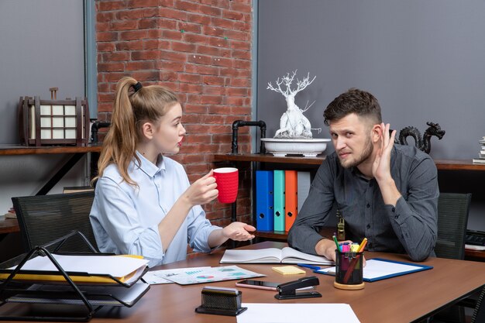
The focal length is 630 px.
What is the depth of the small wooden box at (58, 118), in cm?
316.4
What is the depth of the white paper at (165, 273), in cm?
187.3
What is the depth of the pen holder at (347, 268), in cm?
173.3
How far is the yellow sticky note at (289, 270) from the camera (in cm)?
195.9
